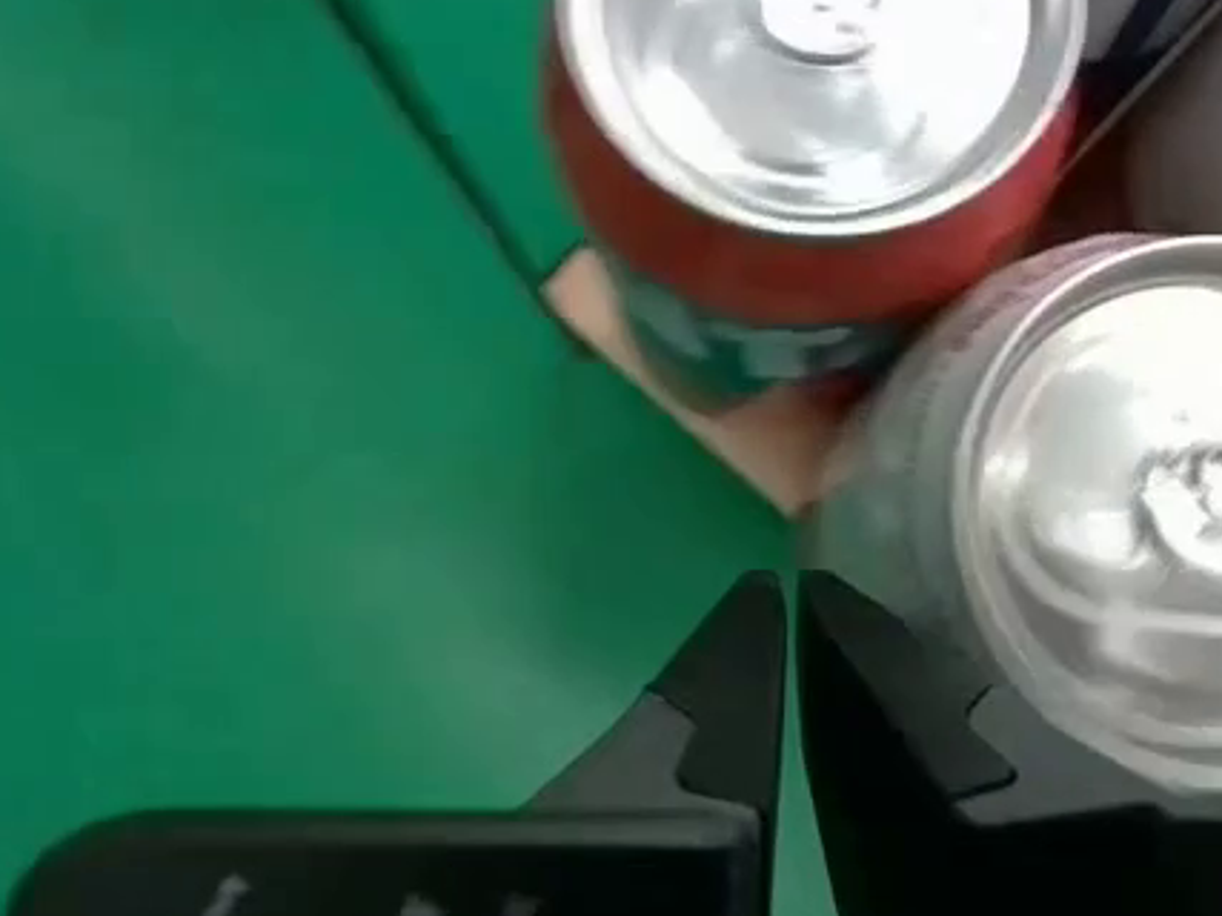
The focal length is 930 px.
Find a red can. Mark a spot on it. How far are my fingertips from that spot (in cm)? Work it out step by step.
Where the fingertips would meet: at (807, 620), depth: about 10.9 cm
Red can: at (805, 150), depth: about 9.6 cm
Forward = object depth - fingertip depth = 9.6 - 10.9 = -1.3 cm
Right of the fingertips: about -0.1 cm
Down from the fingertips: about -5.1 cm
Total distance = sqrt(forward^2 + right^2 + down^2) = sqrt((-1.3)^2 + (-0.1)^2 + (-5.1)^2) = 5.3 cm
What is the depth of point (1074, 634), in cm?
9.0
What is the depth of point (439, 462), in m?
0.260
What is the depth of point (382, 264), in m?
0.265
